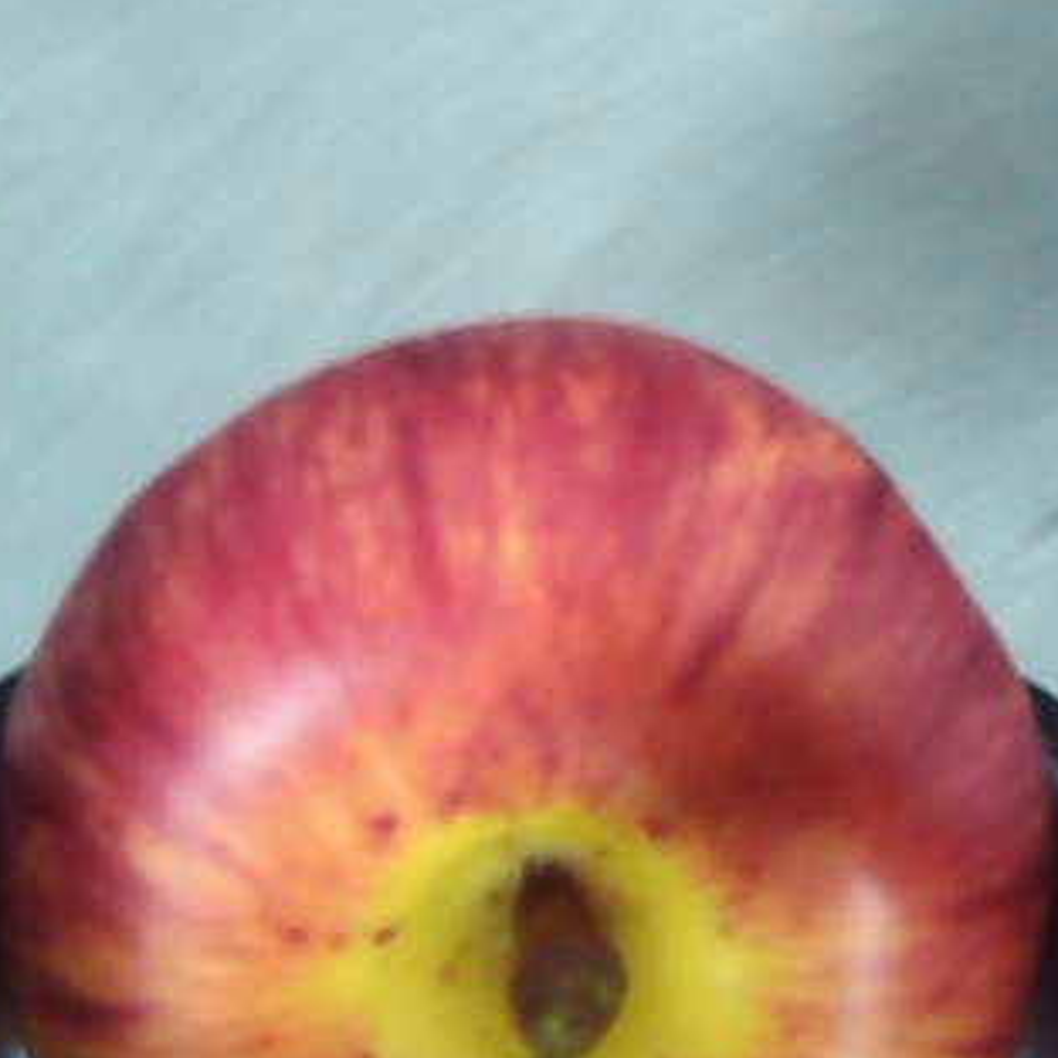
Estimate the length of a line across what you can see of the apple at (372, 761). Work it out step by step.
Physical span: about 6.5 cm
Opposite edges: (5, 761), (1042, 761)
Apparent span = 1042 - 5 = 1037 px
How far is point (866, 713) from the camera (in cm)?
8.7
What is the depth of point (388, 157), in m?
0.273
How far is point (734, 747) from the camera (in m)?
0.085
